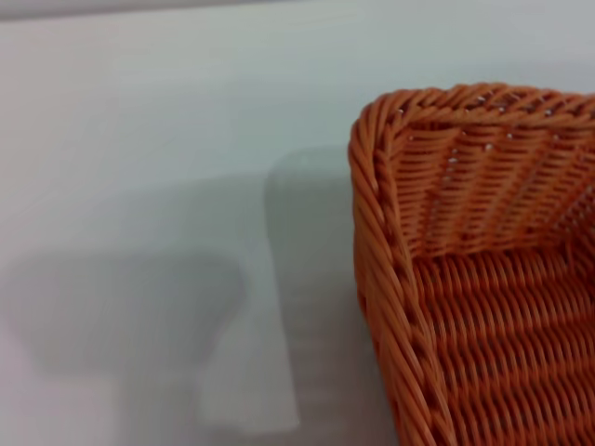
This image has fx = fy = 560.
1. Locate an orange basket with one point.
(483, 269)
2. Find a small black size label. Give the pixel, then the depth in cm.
This image doesn't seem to have a small black size label in it.
